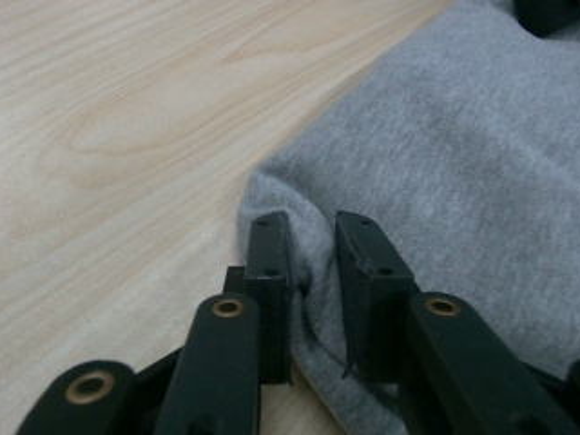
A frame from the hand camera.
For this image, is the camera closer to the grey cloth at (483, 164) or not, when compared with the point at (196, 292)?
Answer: No
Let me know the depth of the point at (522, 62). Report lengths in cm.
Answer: 17.7
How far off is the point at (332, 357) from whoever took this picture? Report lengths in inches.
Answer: 3.4
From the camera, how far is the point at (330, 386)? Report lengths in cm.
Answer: 8.4
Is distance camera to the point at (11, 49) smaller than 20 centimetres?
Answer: Yes
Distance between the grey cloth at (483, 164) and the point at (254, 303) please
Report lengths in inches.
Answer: 3.9
